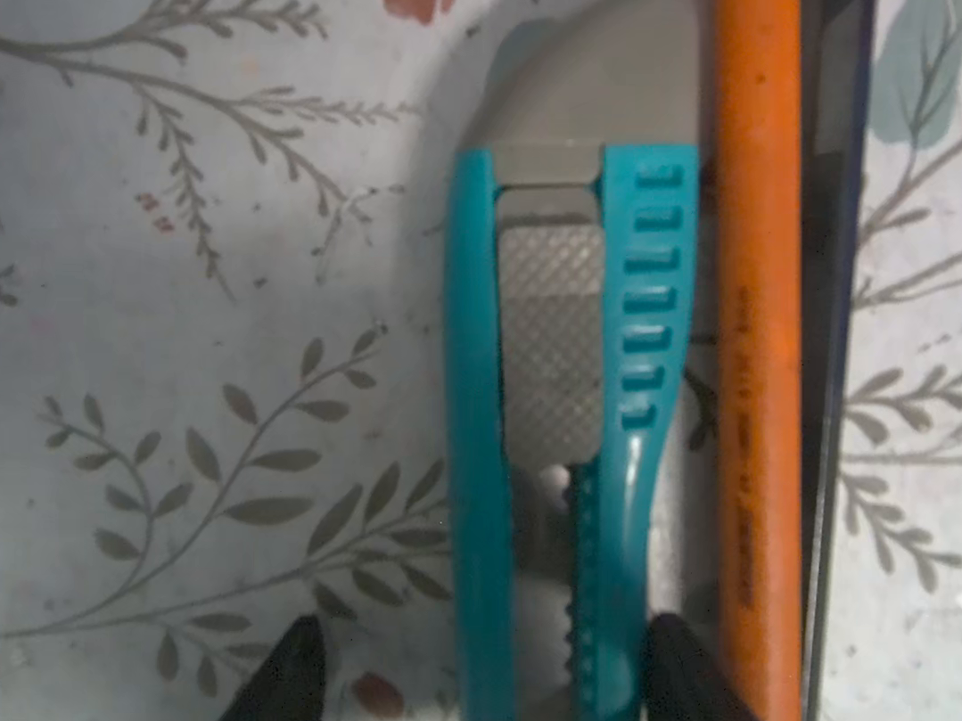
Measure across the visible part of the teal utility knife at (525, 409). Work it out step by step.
True span ≈ 3.0 cm
Edges: (447, 405), (669, 417)
Span in pixels = sqrt((669 - 447)^2 + (417 - 405)^2) = 222 px
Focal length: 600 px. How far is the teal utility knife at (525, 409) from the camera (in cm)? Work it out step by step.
Depth = focal length * true span / span in pixels = 600 * 3.0 / 222 = 8.1 cm
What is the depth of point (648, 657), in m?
0.09
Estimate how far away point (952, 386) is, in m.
0.10
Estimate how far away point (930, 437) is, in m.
0.10
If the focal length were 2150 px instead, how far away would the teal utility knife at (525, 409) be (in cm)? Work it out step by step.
Depth = focal length * true span / span in pixels = 2150 * 3.0 / 222 = 29.1 cm
